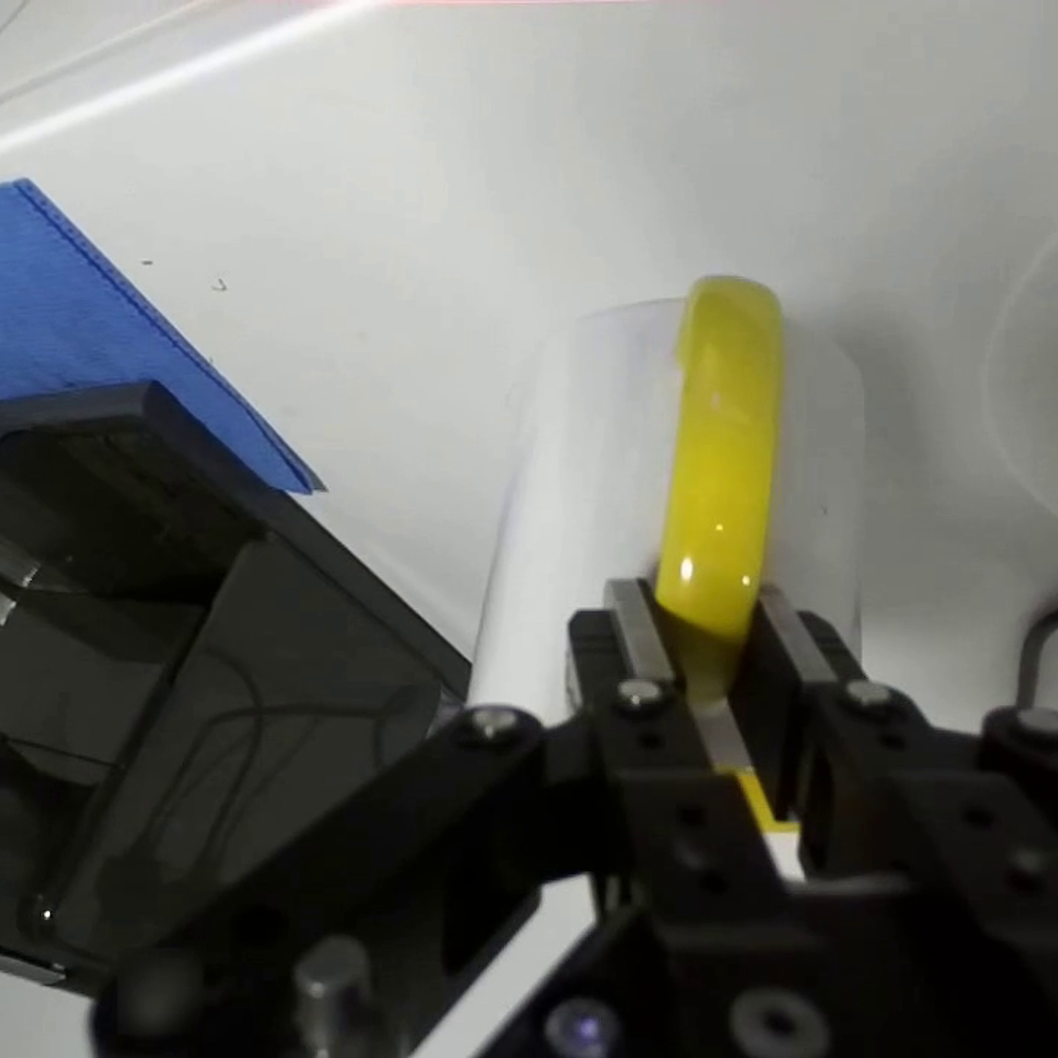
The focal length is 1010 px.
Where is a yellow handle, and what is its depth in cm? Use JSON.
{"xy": [729, 350], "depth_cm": 16.3}
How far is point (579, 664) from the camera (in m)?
0.143
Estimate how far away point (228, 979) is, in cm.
8.5
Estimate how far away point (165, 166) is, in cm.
33.9
